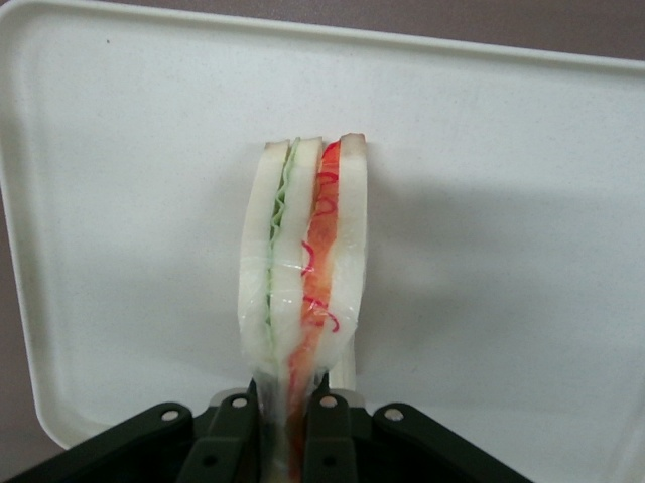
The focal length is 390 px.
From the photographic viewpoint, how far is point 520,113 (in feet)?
0.598

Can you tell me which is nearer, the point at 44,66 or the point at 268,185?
the point at 268,185

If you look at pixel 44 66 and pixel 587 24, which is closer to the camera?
pixel 587 24

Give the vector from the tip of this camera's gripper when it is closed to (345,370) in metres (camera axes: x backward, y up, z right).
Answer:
(-0.030, -0.009, 0.022)

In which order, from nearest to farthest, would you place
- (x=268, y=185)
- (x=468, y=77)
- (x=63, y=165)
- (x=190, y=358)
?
(x=268, y=185) → (x=468, y=77) → (x=63, y=165) → (x=190, y=358)

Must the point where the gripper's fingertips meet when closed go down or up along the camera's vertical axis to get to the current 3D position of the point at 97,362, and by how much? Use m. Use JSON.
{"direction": "down", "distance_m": 0.021}

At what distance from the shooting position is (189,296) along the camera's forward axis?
226mm

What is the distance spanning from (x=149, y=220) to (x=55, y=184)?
53 millimetres

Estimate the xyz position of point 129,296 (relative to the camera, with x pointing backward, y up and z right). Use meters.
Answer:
(-0.228, -0.029, -0.115)

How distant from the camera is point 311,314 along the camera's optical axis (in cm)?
13.1

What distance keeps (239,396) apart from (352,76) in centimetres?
14.6

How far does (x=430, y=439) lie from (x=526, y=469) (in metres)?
0.202

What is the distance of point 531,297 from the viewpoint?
210 mm

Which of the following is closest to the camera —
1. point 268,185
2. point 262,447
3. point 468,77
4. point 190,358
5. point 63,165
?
point 262,447

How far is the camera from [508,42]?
174 mm

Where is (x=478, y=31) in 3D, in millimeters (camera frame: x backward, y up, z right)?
(-174, 97, 69)

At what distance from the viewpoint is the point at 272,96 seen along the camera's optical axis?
188mm

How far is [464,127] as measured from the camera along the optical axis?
0.186 meters

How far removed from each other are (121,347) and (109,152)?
119mm

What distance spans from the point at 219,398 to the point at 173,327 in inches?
4.87

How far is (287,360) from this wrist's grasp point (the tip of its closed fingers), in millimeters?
40

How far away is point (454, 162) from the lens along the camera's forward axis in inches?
7.54

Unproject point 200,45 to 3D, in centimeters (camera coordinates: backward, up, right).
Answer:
(-18.3, 9.5, -5.9)

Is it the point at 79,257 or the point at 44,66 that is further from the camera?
the point at 79,257

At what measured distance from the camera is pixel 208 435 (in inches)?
3.84

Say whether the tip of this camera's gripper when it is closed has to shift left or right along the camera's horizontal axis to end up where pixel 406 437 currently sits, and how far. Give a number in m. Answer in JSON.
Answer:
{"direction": "right", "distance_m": 0.033}

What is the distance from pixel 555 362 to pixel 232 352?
0.618ft
